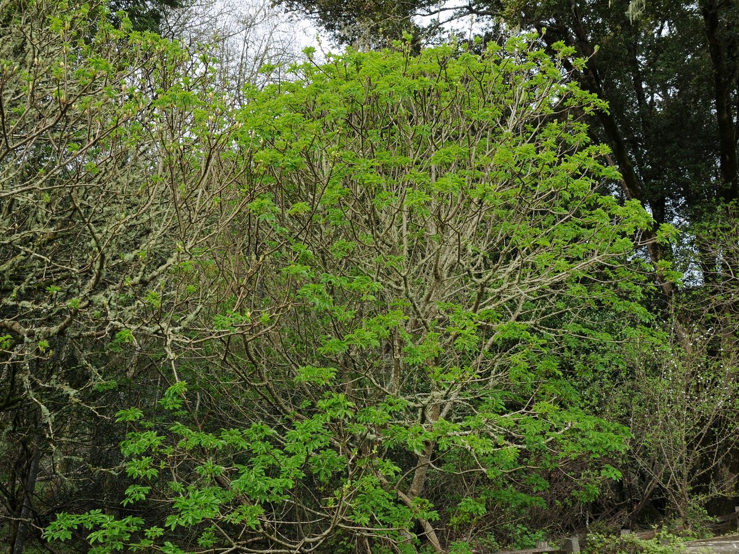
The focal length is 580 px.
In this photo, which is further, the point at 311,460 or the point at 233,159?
the point at 233,159

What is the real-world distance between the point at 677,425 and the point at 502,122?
589cm

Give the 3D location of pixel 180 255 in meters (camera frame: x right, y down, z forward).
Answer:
(-1.99, -0.22, 6.04)

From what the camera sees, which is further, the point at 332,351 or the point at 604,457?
the point at 604,457

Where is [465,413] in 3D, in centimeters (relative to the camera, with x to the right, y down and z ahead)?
(152, 217, 912)

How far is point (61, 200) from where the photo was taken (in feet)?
24.0

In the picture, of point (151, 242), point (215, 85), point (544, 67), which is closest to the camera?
point (151, 242)

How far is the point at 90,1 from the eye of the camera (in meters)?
8.60

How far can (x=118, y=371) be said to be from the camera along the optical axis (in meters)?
8.62

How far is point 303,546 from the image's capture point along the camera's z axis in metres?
7.90

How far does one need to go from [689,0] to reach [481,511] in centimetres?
1217

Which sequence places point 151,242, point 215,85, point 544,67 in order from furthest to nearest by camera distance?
point 215,85 → point 544,67 → point 151,242

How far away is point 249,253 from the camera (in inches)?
276

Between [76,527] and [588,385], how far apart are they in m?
8.40

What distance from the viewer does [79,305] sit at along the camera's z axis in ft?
17.1

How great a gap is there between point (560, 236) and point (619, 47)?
10101 millimetres

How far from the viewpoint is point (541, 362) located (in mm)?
8102

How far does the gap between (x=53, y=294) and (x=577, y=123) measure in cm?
746

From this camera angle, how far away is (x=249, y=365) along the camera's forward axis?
823cm

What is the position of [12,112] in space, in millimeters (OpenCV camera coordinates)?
(-4177, -1928, 6746)

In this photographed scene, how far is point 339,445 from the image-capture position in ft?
22.6

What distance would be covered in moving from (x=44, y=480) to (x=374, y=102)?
760cm

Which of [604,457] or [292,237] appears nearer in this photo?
[292,237]
